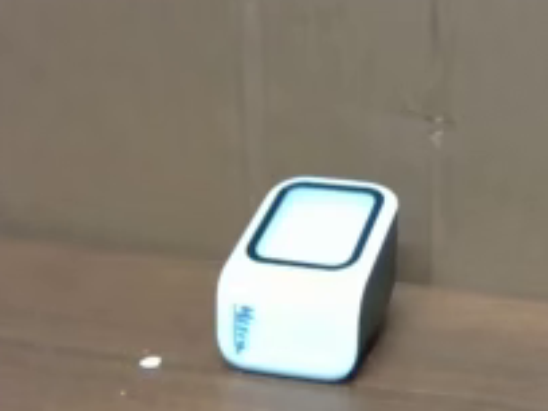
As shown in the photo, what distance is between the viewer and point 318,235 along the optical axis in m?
0.549

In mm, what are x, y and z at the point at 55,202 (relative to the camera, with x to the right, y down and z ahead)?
(-176, 1, 782)

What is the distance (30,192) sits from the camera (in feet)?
2.586

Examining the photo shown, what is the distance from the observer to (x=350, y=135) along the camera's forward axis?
0.649m

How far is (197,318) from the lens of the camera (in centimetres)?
61.7

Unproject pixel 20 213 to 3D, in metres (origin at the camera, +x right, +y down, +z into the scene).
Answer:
(-0.208, 0.010, 0.800)

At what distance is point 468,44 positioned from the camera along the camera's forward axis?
593 millimetres

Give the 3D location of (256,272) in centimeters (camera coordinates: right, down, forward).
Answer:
(-0.8, 4.1, 53.0)

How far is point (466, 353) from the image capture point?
542 mm

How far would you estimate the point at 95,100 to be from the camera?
0.735 meters

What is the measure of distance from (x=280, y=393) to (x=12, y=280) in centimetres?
27.7

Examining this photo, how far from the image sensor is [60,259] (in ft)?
2.427

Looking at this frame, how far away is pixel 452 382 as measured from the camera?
50.5 cm

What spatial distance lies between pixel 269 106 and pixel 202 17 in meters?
0.078

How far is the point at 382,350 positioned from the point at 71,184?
333mm
